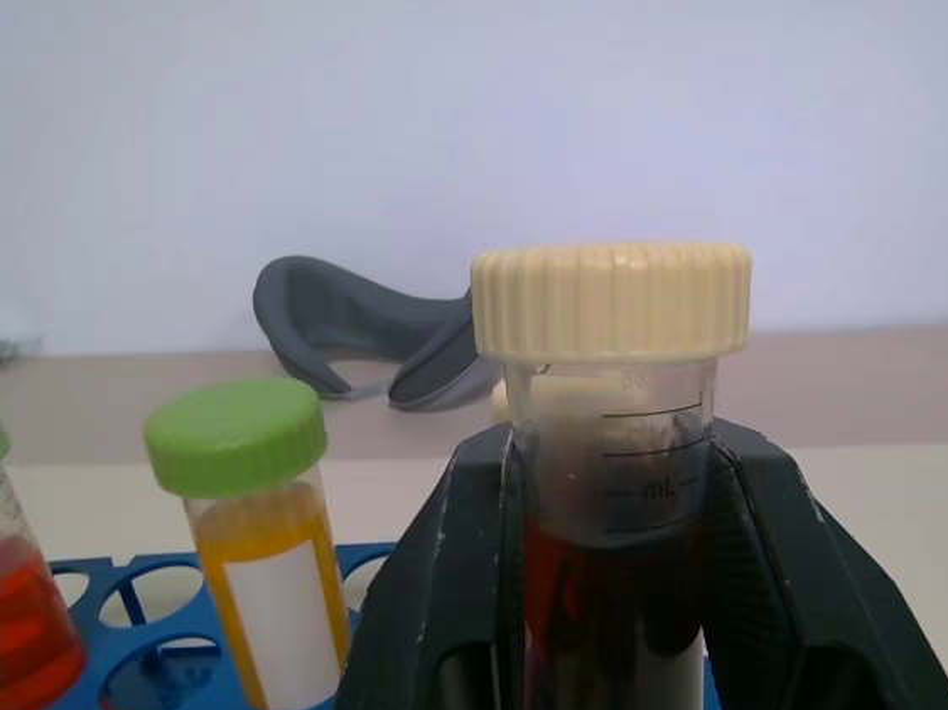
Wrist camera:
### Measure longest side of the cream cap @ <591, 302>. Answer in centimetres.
3.1 centimetres

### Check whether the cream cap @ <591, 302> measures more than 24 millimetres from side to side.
nope

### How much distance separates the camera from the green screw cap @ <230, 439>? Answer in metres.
0.128 metres

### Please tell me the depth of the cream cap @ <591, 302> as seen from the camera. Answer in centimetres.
6.9 centimetres

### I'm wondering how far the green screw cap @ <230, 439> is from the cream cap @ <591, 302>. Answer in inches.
3.5 inches

